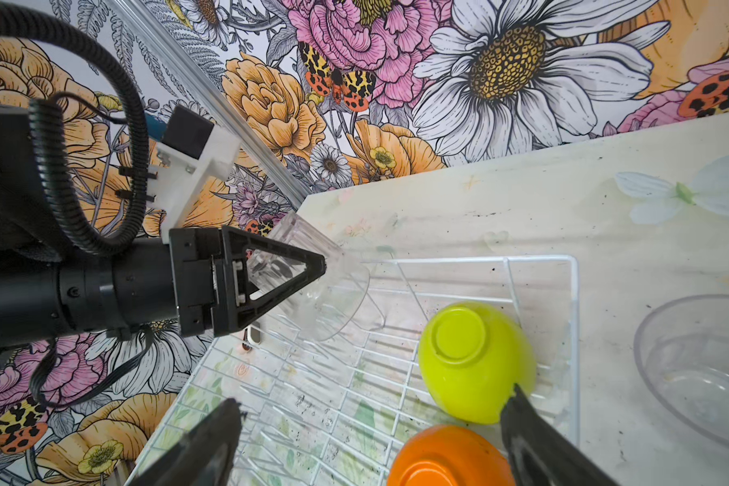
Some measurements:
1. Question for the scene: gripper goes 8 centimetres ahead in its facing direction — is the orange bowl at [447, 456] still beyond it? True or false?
false
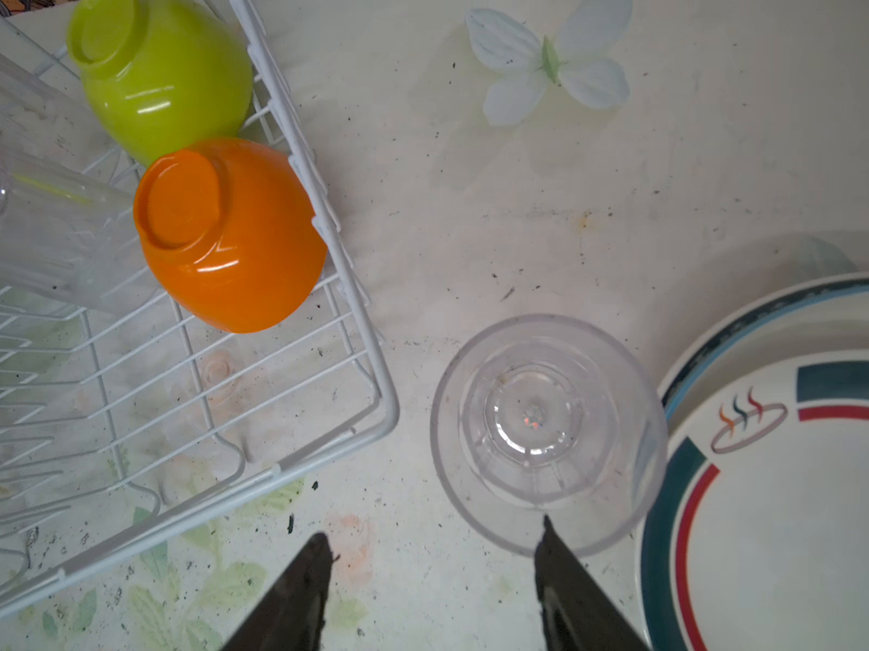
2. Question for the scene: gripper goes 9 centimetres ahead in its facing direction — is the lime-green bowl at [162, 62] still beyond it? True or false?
true
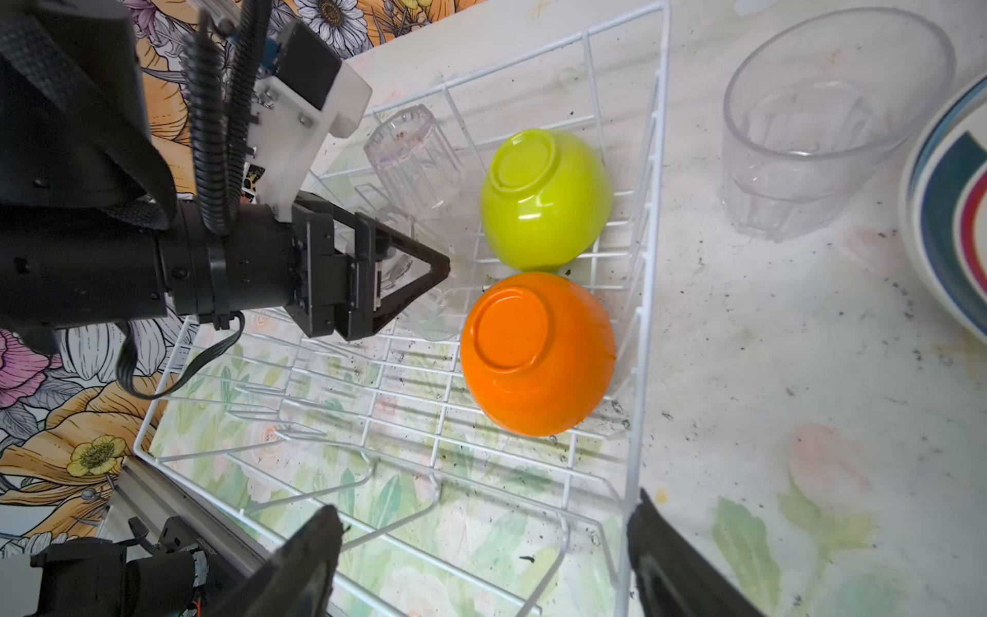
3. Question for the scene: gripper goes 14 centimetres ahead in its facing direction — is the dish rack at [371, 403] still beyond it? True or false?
true
